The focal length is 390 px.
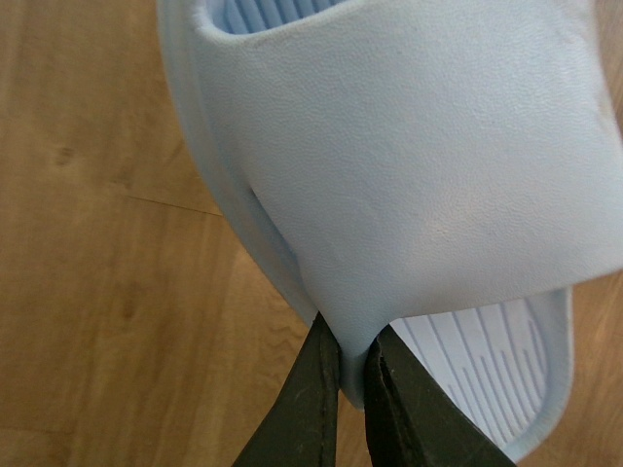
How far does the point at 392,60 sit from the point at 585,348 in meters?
0.556

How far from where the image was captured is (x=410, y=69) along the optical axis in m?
0.070

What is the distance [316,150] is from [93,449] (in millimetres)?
439

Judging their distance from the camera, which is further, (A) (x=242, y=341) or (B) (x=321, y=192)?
(A) (x=242, y=341)

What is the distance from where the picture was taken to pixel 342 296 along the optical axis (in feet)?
0.277

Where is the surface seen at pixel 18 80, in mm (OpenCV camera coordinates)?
(-252, -136, 331)

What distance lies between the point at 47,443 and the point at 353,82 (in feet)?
1.512

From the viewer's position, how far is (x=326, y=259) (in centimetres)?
8.3

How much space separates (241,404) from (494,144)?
0.397 m

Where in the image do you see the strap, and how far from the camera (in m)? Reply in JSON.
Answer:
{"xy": [420, 145], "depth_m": 0.072}

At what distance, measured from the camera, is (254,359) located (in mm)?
401

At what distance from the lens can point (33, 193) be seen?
1.128ft

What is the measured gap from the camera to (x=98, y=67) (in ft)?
1.119

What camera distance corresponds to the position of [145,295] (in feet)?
1.223

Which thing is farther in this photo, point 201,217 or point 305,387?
point 201,217

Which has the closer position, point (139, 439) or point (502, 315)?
point (502, 315)

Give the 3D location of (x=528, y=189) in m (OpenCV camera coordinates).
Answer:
(0.043, -0.010, 0.076)

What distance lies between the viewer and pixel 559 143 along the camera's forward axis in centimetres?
7.5
